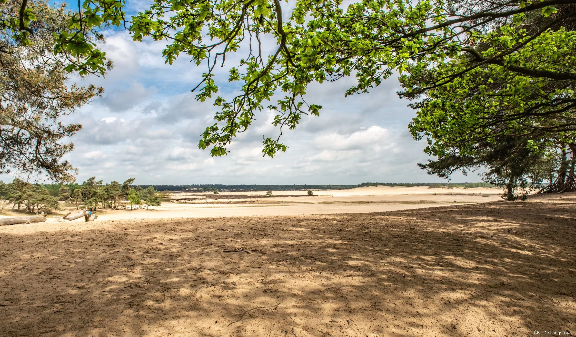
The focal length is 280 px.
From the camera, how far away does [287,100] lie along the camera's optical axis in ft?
20.2

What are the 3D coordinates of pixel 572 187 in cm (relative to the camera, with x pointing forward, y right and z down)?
(2423, 2424, 164)

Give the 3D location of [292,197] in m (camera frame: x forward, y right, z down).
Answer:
(72.00, 1.08, 7.23)

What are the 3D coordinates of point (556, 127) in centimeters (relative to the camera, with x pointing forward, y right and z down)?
(912, 861, -131)

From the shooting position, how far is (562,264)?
5176mm

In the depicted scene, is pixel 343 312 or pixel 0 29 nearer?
pixel 343 312

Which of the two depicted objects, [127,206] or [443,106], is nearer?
[443,106]

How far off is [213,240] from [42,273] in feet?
9.76

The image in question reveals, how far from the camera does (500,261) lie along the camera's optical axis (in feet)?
17.1

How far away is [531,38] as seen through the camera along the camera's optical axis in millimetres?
6027

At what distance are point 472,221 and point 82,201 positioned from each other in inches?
1500

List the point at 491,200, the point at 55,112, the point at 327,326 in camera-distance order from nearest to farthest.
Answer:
the point at 327,326, the point at 55,112, the point at 491,200

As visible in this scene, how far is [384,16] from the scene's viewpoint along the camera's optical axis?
22.4 feet

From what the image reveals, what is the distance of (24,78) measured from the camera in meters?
9.88

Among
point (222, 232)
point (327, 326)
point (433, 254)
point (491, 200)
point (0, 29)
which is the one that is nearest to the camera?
point (327, 326)

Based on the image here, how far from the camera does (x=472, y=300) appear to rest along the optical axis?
12.1 feet

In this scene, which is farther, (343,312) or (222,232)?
(222,232)

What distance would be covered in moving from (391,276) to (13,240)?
9.12 meters

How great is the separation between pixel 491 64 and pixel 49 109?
1568 cm

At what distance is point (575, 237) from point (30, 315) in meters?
10.8

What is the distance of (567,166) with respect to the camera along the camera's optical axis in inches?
910

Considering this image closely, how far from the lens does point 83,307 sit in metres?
3.60

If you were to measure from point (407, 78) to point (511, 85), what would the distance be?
2.83 m
